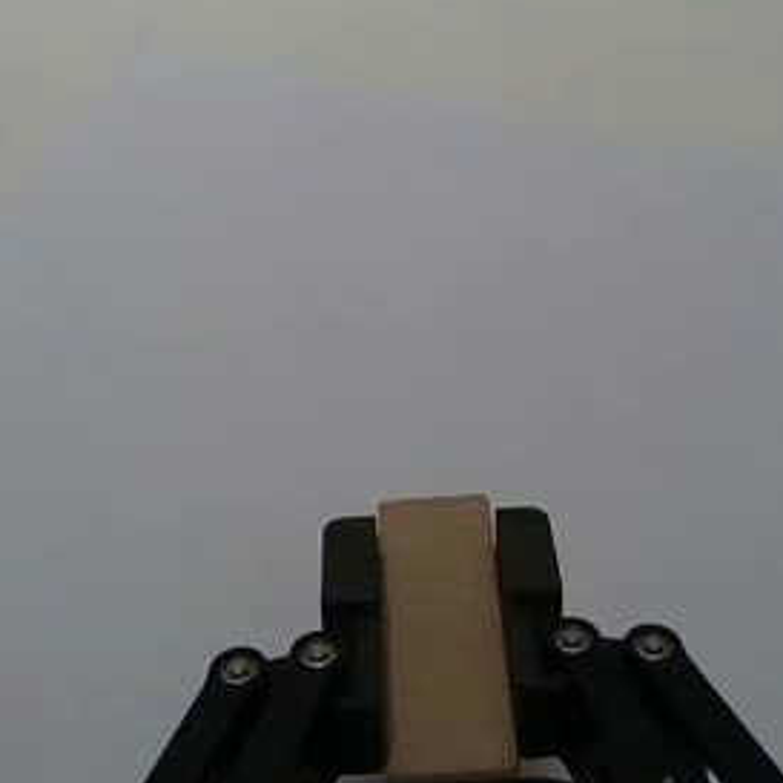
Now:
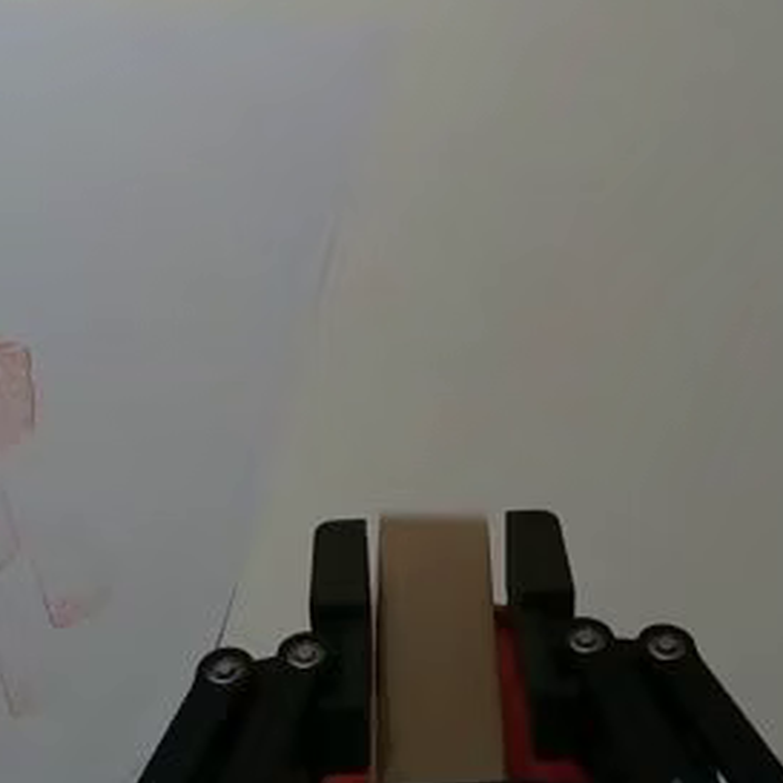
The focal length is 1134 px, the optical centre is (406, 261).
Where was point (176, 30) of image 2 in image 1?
[611, 130]
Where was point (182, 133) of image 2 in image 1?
[633, 280]
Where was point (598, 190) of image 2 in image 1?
out of view
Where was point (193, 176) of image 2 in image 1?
[655, 347]
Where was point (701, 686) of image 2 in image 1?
on the gripper
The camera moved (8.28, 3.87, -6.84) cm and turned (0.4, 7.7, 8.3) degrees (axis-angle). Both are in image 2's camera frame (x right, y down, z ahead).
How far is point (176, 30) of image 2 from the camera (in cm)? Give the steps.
Same point in image 1: (611, 130)
Lens distortion: small
Without the rotation = (611, 130) rotated by (-0.4, -7.7, -8.3) degrees = (437, 123)
Parallax in x = 437 - 176 = 261 px
Pixels from centre = 437 - 406 = 31 px
Depth = (focal length · move right - pixels from centre · move ahead) / parallax = (1134 · 8.28 - 31 · (-6.84)) / 261 = (9389.52 - (-212.04)) / 261 = 9601.56 / 261 = 36.8 cm
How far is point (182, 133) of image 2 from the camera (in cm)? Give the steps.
Same point in image 1: (633, 280)
Lens distortion: small
Without the rotation = (633, 280) rotated by (-0.4, -7.7, -8.3) degrees = (479, 266)
Parallax in x = 479 - 182 = 297 px
Pixels from centre = 479 - 406 = 73 px
Depth = (focal length · move right - pixels from centre · move ahead) / parallax = (1134 · 8.28 - 73 · (-6.84)) / 297 = (9389.52 - (-499.32)) / 297 = 9888.84 / 297 = 33.3 cm
